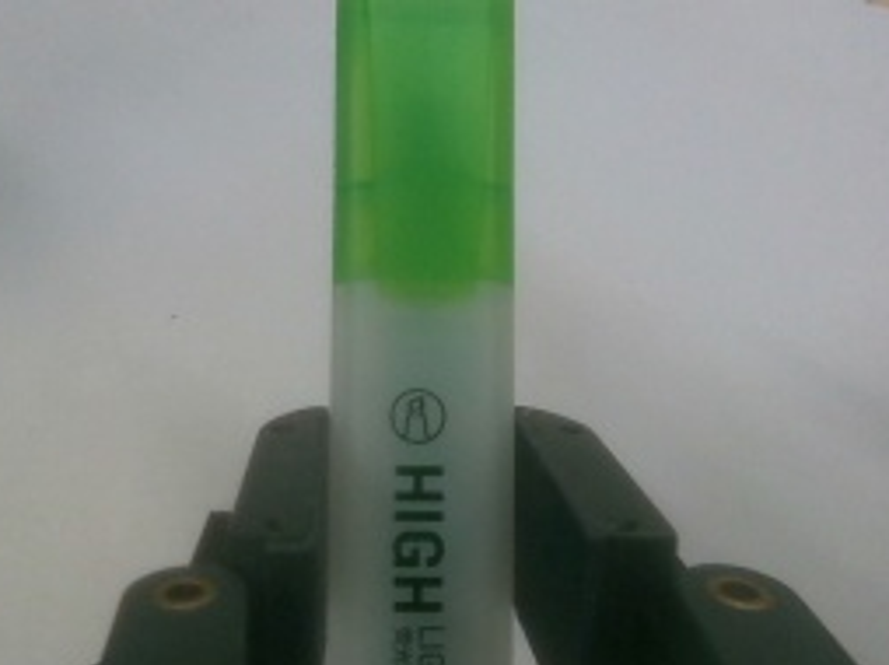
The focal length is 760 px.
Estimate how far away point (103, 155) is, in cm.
29.7
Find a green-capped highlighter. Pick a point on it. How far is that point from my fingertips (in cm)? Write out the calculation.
Where the fingertips would meet: at (412, 463), depth ≈ 11.2 cm
Green-capped highlighter: at (421, 215), depth ≈ 8.1 cm
Ahead = object depth − fingertip depth = 8.1 − 11.2 = -3.1 cm
Right of the fingertips ≈ -0.1 cm
Down from the fingertips ≈ -2.8 cm
Straight-line distance = √(ahead² + right² + down²) = √((-3.1)² + (-0.1)² + (-2.8)²) = 4.2 cm
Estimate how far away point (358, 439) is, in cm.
8.3
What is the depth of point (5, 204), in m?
0.284
